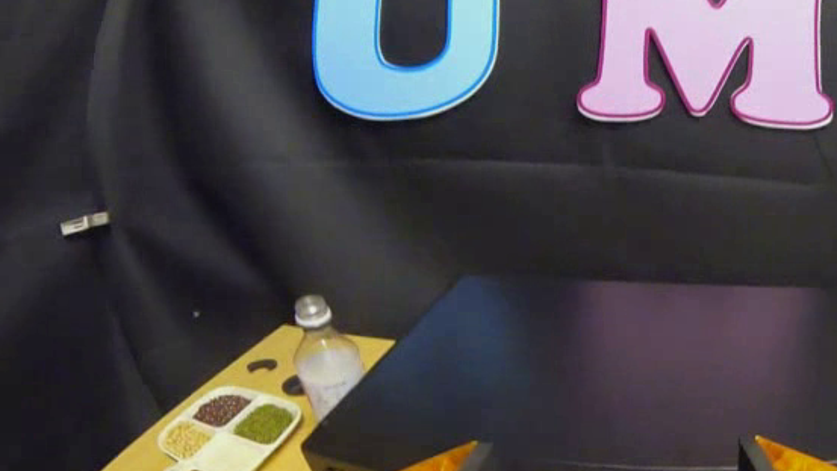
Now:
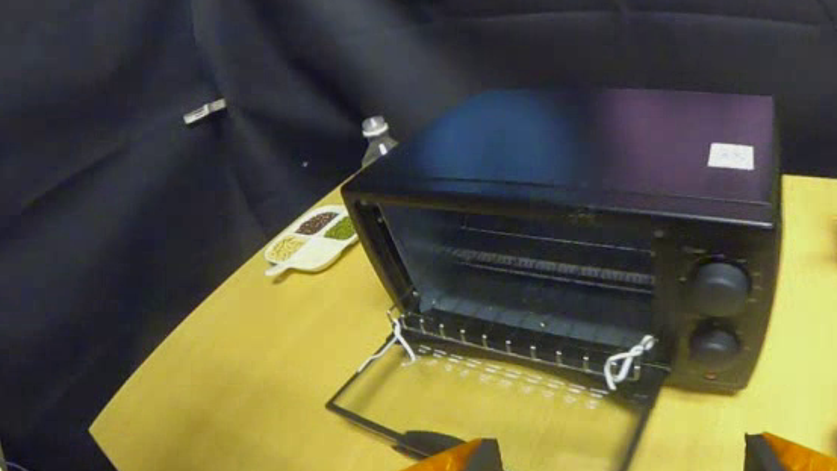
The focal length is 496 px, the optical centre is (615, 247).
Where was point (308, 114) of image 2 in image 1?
[202, 254]
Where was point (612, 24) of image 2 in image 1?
[593, 183]
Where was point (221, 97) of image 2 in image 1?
[104, 209]
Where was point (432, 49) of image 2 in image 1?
[365, 195]
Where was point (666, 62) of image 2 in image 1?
[651, 227]
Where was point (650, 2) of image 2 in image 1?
[638, 155]
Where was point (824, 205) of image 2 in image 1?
out of view
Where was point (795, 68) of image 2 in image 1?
[790, 231]
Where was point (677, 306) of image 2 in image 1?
out of view
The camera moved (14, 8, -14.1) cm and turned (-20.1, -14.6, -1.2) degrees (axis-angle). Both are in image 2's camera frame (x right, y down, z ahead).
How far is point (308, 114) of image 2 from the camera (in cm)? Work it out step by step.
Match in image 1: (202, 254)
Lens distortion: too large to triangulate
Estimated depth ≈ 90.6 cm
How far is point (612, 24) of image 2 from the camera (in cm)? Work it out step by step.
Match in image 1: (593, 183)
Lens distortion: too large to triangulate
Estimated depth ≈ 72.1 cm
